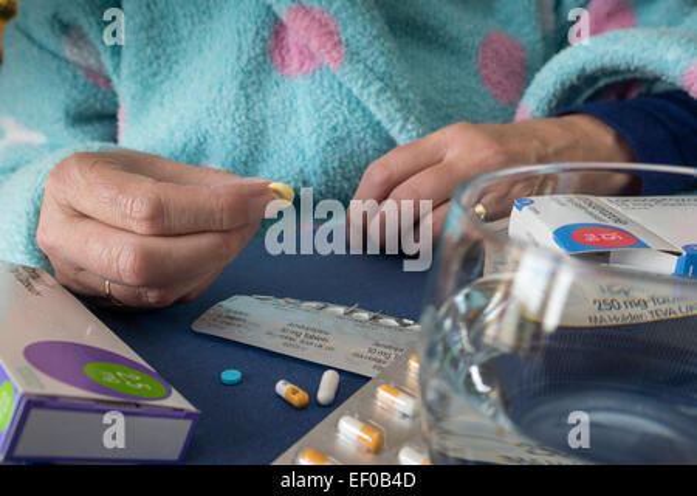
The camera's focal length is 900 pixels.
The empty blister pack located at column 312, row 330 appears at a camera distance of 0.360 meters.
